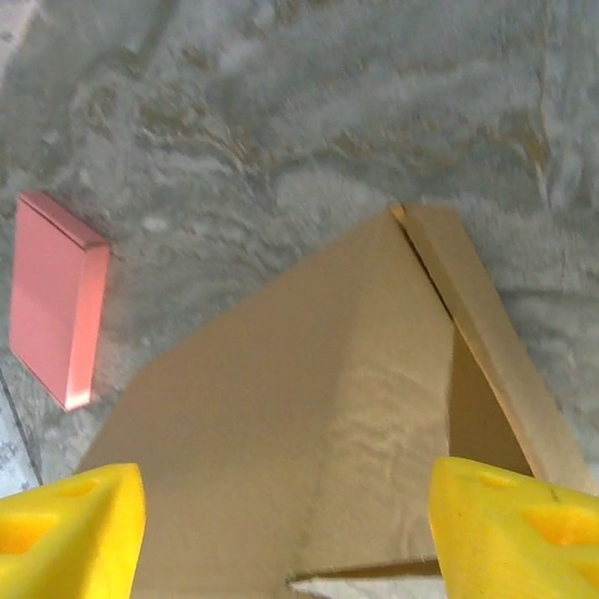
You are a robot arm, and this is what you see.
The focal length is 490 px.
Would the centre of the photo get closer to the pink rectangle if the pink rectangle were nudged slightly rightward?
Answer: yes
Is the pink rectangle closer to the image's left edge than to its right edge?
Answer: yes
